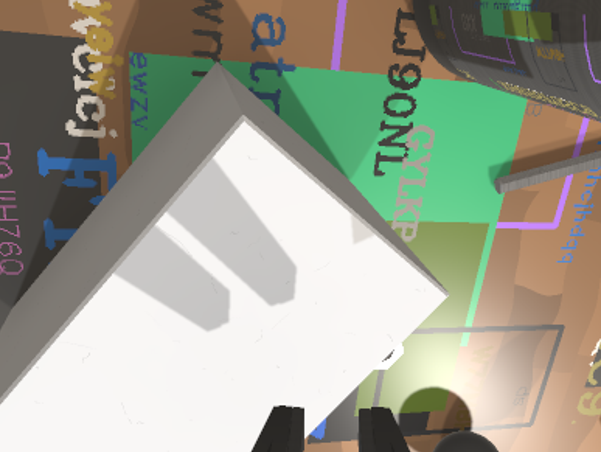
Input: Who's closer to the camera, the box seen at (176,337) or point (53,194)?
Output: the box seen at (176,337)
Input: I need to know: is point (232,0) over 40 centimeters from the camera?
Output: no
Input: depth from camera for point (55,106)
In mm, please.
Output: around 187 millimeters
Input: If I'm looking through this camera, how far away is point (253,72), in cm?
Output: around 19.4 centimeters
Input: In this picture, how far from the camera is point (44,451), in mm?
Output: around 127 millimeters
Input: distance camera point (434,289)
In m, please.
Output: around 0.131 meters
